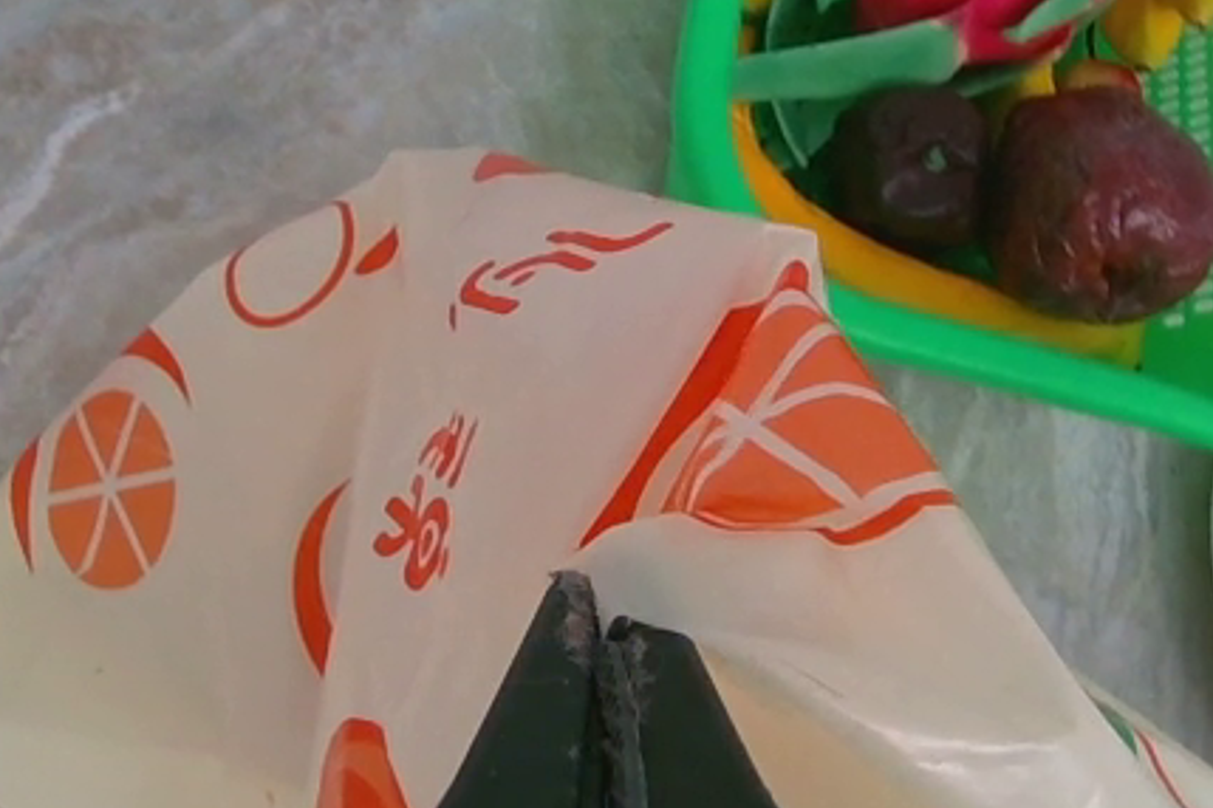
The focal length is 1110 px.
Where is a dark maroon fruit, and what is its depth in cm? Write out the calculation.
Pixel: (909, 148)
Endpoints: (910, 88), (910, 247)
Size in the image = 247 - 88 = 159 px
True size ≈ 5.3 cm
Distance from the camera = focal length × true size / size in the image = 1110 × 5.3 / 159 = 37.0 cm
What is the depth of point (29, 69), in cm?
33.2
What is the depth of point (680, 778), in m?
0.06
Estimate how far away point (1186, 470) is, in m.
0.45
